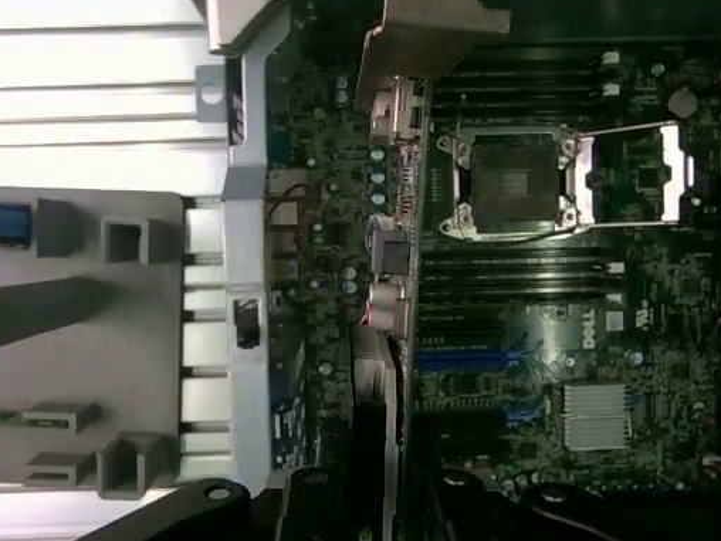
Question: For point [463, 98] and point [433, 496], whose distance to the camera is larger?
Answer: point [463, 98]

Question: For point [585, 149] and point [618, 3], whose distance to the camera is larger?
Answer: point [585, 149]

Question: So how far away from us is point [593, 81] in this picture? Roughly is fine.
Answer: 367 millimeters

